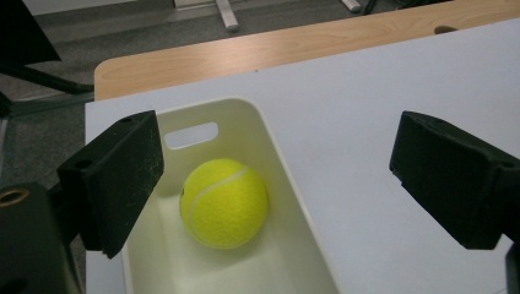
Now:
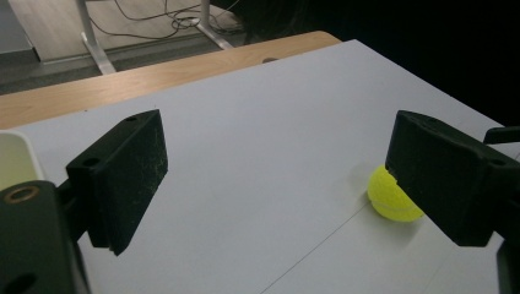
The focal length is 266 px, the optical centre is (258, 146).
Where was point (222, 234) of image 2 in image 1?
[404, 237]
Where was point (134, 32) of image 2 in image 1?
out of view
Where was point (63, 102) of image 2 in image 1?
[230, 58]
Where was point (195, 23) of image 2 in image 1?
out of view
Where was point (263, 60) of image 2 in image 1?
[435, 29]
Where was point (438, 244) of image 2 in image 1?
out of view
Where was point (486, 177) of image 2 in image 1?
on the gripper
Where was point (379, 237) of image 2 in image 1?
out of view
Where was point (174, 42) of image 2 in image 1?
out of view
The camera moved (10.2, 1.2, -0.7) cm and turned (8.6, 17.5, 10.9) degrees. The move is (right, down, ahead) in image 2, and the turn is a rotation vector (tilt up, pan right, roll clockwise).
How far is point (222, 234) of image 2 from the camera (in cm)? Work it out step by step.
Same point in image 1: (404, 237)
Lens distortion: small
With the camera's turn undone = (404, 237) rotated by (-8.6, -17.5, -10.9) degrees = (333, 250)
Parallax in x = 333 - 222 = 111 px
Pixels from centre = 333 - 258 = 75 px
Depth = (focal length * move right - pixels from centre * move ahead) / parallax = (266 * 10.2 - 75 * (-0.7)) / 111 = (2713.2 - (-52.5)) / 111 = 2765.7 / 111 = 24.9 cm
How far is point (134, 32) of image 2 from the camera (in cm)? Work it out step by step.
Same point in image 1: out of view, so can't triangulate
Estimated depth ~ 175.9 cm
